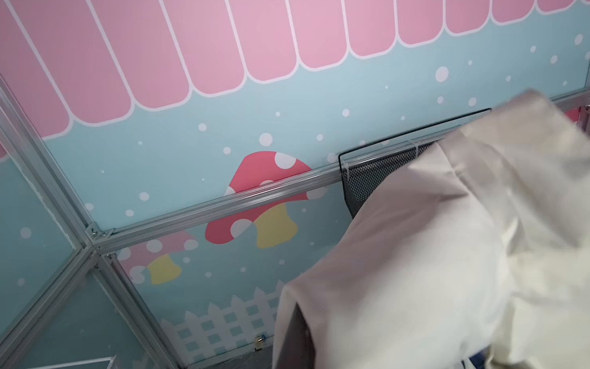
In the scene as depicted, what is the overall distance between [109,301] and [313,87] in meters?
0.609

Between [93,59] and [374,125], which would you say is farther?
[374,125]

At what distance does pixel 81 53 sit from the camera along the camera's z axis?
453mm

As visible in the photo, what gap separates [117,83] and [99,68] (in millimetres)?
32

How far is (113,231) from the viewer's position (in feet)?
1.965

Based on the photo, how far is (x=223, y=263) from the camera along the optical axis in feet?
2.267

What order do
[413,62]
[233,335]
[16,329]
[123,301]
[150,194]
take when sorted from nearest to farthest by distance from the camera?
[16,329] → [413,62] → [150,194] → [123,301] → [233,335]

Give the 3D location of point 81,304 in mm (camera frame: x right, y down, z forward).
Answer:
(-399, 208, 562)

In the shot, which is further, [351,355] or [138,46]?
[138,46]

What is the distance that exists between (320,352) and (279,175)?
546 millimetres

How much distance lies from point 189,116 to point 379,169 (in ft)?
1.338

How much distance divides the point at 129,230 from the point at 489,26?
0.860 meters

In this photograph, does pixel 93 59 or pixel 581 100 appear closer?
pixel 93 59

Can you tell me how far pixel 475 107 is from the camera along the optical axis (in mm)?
600

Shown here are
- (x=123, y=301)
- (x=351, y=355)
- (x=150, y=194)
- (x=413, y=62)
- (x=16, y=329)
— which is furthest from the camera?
(x=123, y=301)

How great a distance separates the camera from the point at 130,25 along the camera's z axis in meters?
0.446

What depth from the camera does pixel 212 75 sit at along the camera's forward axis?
50.1cm

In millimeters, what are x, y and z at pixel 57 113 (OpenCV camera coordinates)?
(-406, -117, 487)

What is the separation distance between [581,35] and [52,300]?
116.7cm

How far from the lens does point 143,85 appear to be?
1.604 feet

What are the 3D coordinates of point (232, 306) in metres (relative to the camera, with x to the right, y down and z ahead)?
(-0.162, 0.298, 0.756)

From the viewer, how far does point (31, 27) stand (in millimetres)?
428

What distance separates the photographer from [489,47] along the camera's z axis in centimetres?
54.1
